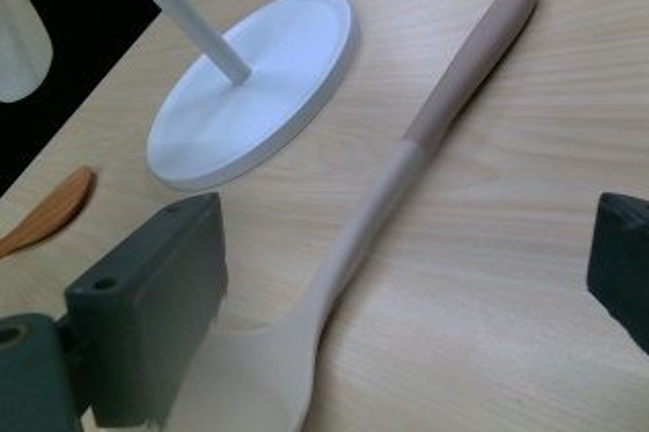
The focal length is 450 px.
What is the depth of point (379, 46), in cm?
30.9
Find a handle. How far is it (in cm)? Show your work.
Pixel: (500, 27)
Endpoints: (459, 51), (488, 71)
Size in the image = √((488 - 459)² + (71 - 51)²) = 35 px
Actual size ≈ 1.8 cm
Depth = focal length × actual size / size in the image = 450 × 1.8 / 35 = 23.1 cm
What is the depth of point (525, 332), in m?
0.155
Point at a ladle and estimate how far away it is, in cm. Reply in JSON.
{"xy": [246, 387], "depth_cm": 19.8}
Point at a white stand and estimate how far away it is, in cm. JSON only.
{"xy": [232, 115], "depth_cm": 33.6}
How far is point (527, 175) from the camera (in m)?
0.191
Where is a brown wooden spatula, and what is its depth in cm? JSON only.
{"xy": [60, 207], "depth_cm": 41.3}
